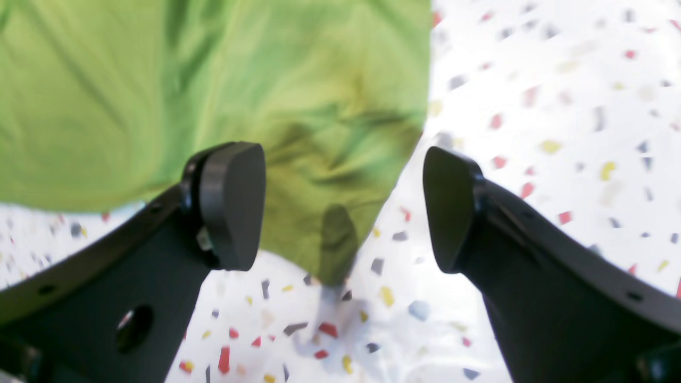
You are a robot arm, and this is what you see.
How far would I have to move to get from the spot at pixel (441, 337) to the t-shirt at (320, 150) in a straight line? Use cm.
~14.8 cm
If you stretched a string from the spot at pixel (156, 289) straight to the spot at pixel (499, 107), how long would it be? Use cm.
~20.0 cm
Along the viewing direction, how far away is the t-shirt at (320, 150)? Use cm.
~20.6 cm
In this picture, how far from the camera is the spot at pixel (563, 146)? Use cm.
~17.7 cm
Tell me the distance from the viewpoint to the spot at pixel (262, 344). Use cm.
~21.4 cm
